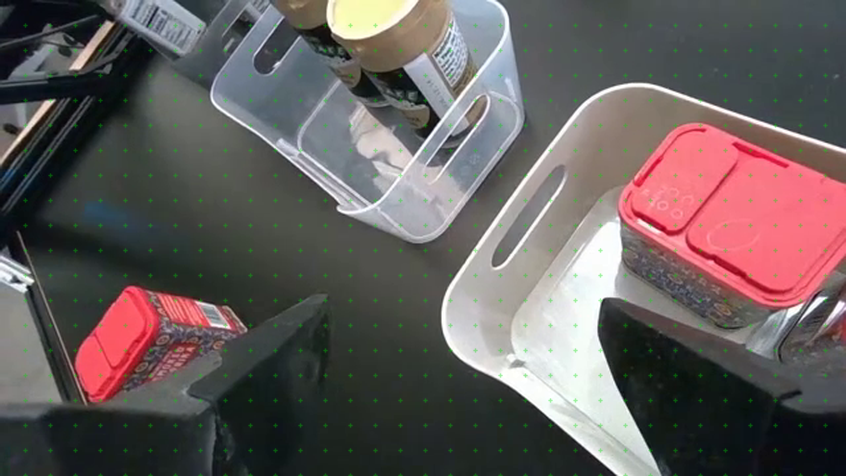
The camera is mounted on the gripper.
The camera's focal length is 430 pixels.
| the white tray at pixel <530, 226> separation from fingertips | 4.3 inches |
